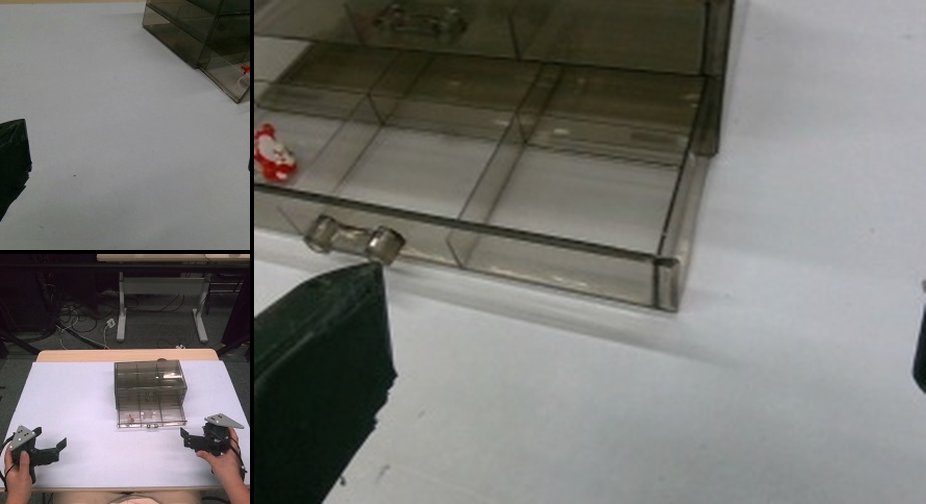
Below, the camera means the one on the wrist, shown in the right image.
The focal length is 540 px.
Query: The small red-and-white toy at (264, 150) — depth, in millimeters? A rough figure will do.
Result: Around 226 millimeters.
Query: Report the point-to-point distance between the point at (458, 291) and the small red-and-white toy at (264, 150). Measure in millimeters. A rough figure will do.
Result: About 110 millimeters apart.
Query: what depth is the point at (306, 437) at
Measure in millimeters. A rough figure will do.
Result: The depth is 65 millimeters.
Query: Report the depth difference of the point at (885, 120) with respect to the point at (458, 291). Measure in millimeters. A rough figure will do.
Result: I'd say 34 millimeters.
Query: So how far is the point at (341, 256) from the point at (748, 113), in millimeters? A rough figure will do.
Result: Roughly 181 millimeters in a straight line.
Query: Give the depth of the point at (376, 108) relative to the camera. Measure in millimeters. A rough figure will do.
Result: Maybe 260 millimeters.
Query: What distance is there between the point at (513, 395) and the point at (885, 120), in millimeters? A rough figure will do.
Result: roughly 192 millimeters
Query: If I'm looking through this camera, how far away is the point at (513, 395), in millimeters? A rough figure will do.
Result: It's about 169 millimeters away.
